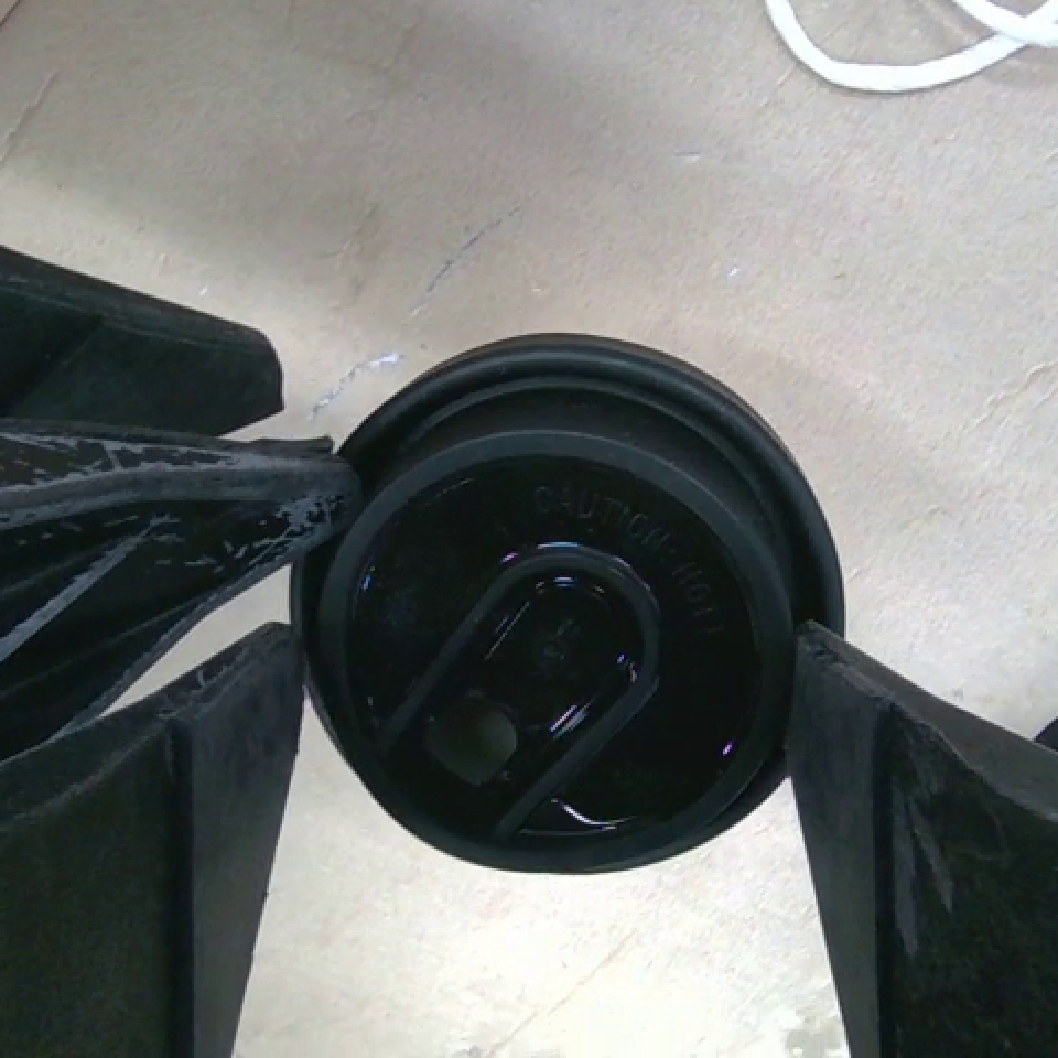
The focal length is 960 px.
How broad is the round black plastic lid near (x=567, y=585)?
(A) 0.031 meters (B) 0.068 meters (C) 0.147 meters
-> B
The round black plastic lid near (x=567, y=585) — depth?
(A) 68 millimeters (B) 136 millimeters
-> B
